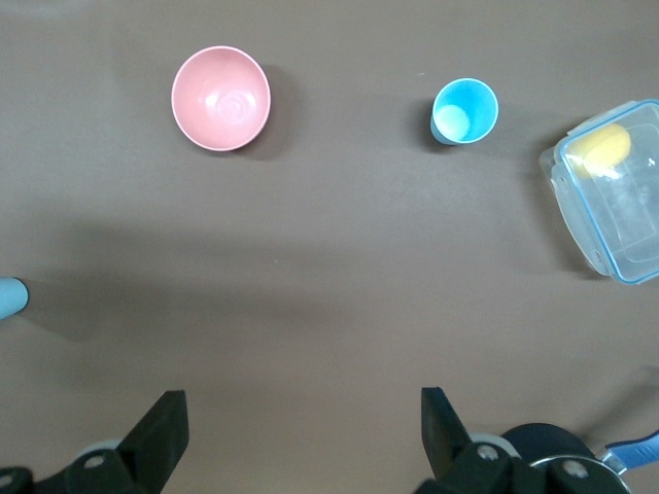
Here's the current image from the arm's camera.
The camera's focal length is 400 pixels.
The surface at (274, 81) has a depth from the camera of fifty-six centimetres.
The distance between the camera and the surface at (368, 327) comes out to fifty-nine centimetres.
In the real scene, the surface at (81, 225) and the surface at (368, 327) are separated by forty-seven centimetres, point to point.
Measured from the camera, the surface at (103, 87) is fifty-nine centimetres away.
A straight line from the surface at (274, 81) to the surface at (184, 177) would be nineteen centimetres long.
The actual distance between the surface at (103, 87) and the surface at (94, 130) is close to six centimetres.
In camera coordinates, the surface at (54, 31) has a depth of fifty-eight centimetres.
